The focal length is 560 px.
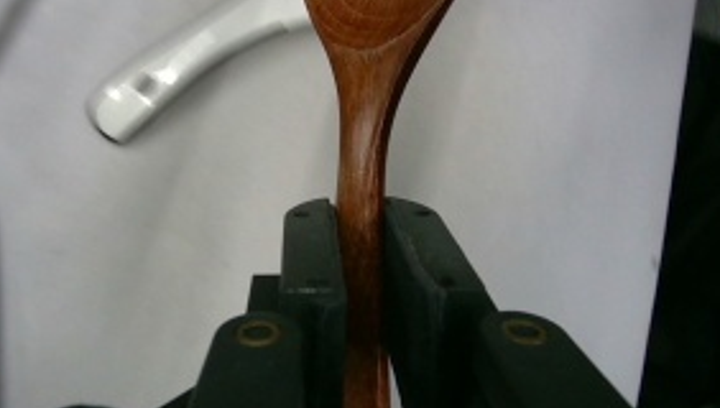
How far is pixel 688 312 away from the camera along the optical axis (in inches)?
10.18

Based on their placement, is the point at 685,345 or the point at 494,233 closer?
the point at 494,233

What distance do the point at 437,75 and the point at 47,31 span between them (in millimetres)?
136

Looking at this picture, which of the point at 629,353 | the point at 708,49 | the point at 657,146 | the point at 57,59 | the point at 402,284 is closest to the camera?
the point at 402,284

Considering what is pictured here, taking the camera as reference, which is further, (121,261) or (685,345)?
(685,345)

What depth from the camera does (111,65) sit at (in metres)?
0.178

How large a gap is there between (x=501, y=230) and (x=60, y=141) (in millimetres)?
149

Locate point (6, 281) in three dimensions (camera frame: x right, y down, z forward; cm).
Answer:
(-10.5, 2.3, 15.5)

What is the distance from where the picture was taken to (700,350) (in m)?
0.256

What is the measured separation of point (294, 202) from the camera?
18.1cm

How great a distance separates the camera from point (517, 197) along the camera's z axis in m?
0.200

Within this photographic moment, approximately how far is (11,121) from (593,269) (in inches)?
7.88

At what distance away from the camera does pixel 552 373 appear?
6.3 cm

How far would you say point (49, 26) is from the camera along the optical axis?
176mm

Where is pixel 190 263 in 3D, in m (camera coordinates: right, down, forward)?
(-0.053, 0.019, 0.168)

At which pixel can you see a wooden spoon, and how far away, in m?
[371,54], 0.090 m

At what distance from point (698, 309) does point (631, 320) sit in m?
0.084

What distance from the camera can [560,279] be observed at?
19.6 cm
